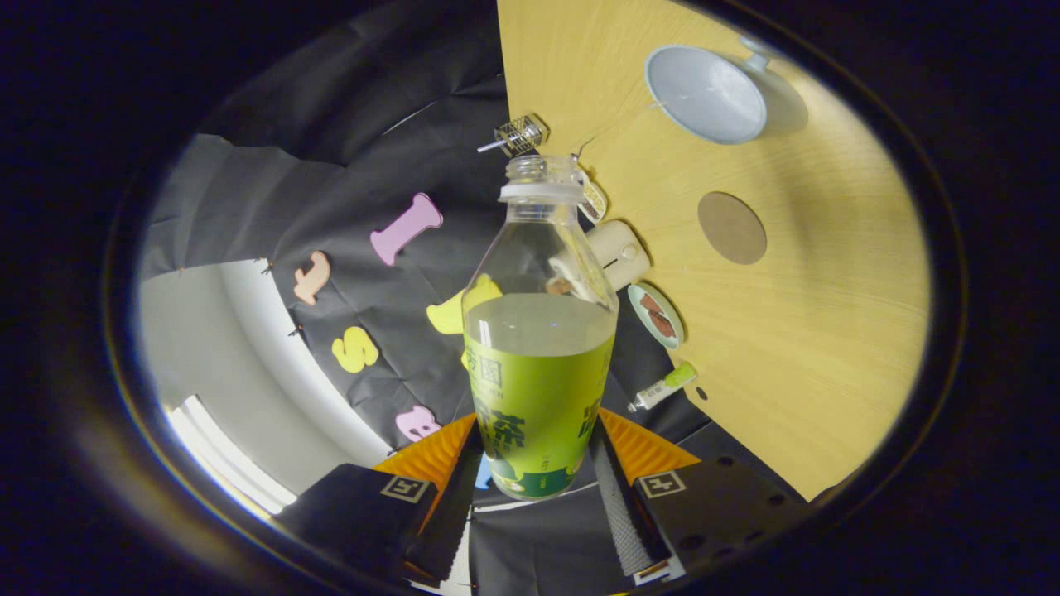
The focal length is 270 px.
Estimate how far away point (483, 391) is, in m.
0.10
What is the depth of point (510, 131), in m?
0.43
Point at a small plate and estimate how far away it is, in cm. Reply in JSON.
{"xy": [667, 336], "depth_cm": 61.0}
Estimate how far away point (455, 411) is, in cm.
92.5
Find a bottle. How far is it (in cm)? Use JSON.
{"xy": [542, 319], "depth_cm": 8.4}
